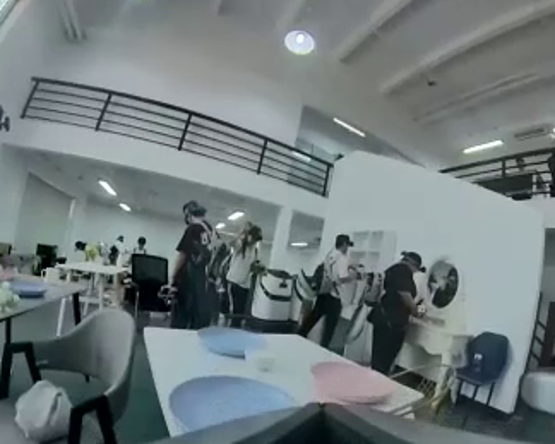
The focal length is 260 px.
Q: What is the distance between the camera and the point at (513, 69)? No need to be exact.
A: 157in
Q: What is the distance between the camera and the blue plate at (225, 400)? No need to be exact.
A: 18in
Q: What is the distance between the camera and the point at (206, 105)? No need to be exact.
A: 195in
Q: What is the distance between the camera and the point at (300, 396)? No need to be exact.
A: 21in
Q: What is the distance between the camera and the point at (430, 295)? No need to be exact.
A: 102in
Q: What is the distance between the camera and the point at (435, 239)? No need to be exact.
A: 109in
